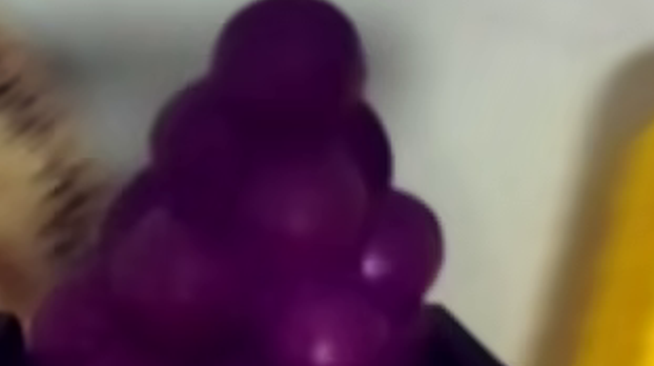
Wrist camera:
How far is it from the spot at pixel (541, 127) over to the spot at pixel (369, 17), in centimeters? 8.9 cm
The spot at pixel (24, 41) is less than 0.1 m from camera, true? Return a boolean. false
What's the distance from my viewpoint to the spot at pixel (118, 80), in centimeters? 32.8 cm
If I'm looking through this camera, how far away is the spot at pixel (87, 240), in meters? 0.313 m
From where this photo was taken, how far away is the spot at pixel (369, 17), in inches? 13.4 in
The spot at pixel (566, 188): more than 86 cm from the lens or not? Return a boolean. false
